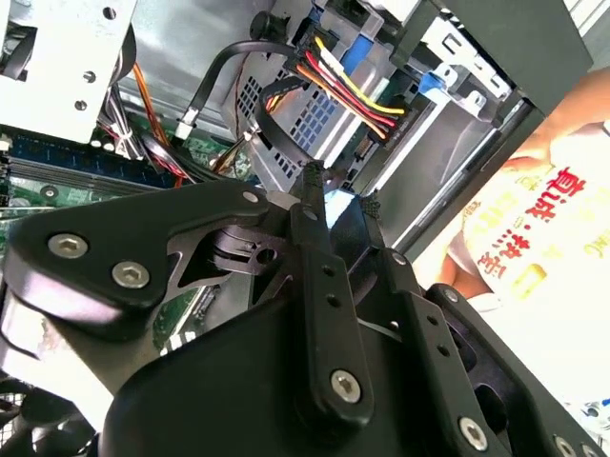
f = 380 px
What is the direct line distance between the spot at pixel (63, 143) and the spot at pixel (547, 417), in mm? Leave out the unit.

297

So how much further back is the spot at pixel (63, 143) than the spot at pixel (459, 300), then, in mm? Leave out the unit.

140

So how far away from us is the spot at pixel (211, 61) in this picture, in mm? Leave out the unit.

287

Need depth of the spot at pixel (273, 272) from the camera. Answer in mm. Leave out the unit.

112

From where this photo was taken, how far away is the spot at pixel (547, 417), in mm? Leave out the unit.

82

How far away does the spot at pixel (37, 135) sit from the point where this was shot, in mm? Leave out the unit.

250

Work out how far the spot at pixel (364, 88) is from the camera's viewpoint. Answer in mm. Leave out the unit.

194

